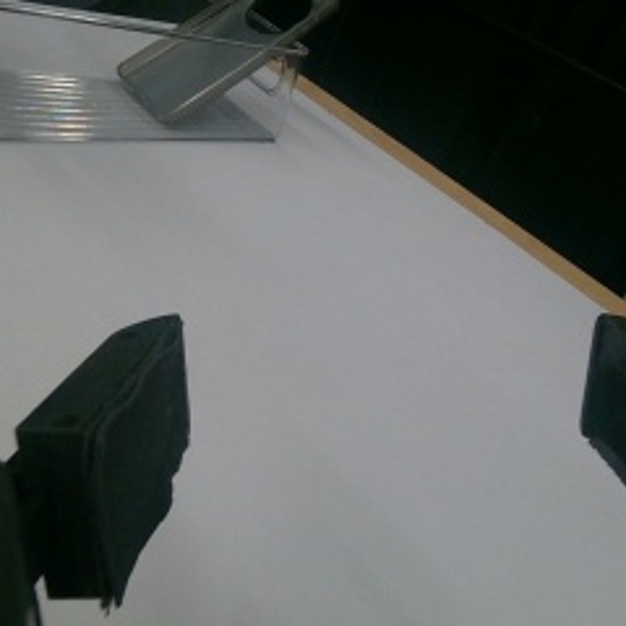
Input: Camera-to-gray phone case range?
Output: around 38.8 cm
